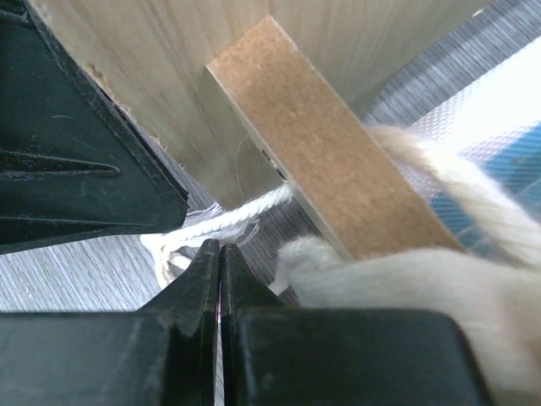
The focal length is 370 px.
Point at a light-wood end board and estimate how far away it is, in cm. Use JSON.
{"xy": [372, 216], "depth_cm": 5.0}
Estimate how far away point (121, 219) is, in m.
0.124
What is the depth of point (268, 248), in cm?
17.0
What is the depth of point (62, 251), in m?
0.185
